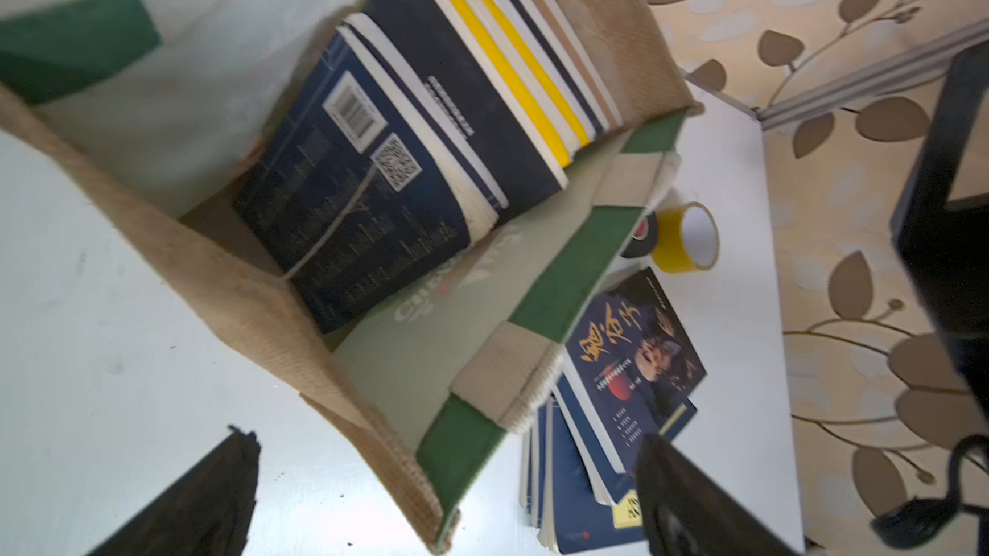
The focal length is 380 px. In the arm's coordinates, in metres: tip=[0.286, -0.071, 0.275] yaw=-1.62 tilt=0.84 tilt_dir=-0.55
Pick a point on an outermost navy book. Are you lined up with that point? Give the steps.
Outermost navy book: pixel (363, 181)
Spot straight below the gripper: (300, 373)
Error right in the picture ≈ 0.008 m
Error up in the picture ≈ 0.114 m
Picture right, in the arm's axes = (cos(yaw), sin(yaw)) = (cos(-1.62), sin(-1.62)) = (-0.049, -0.999)
Picture up, in the arm's axes = (-sin(yaw), cos(yaw)) = (0.999, -0.049)
Move = error right × picture right + error up × picture up = 0.008 × (-0.049, -0.999) + 0.114 × (0.999, -0.049) = (0.113, -0.014) m
New position = tip + move = (0.286, -0.071) + (0.113, -0.014) = (0.399, -0.085) m
Length of the move = √(0.113² + (-0.014)²) = 0.114 m
Lined up (within 0.02 m)? 0.114 ≥ 0.02, so no
